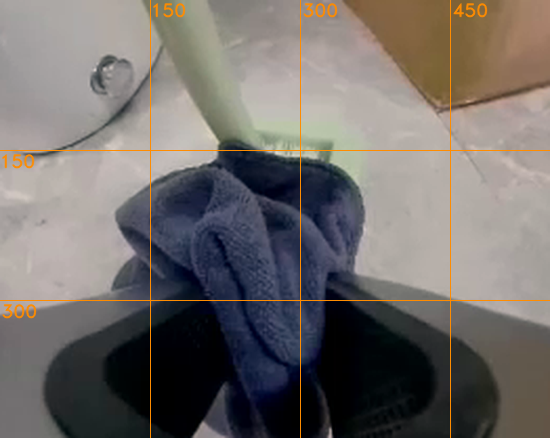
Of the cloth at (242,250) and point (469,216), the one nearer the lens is the cloth at (242,250).
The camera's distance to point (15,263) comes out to 12 inches.
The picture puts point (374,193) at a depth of 11 inches.
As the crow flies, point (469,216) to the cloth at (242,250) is 10 inches.
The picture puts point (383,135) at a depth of 12 inches.
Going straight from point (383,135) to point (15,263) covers 17 inches.
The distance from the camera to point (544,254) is 9 inches.
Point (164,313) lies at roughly 3 inches from the camera.
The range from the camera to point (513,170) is 11 inches.
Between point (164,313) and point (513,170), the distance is 13 inches.
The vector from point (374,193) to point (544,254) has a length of 6 inches.
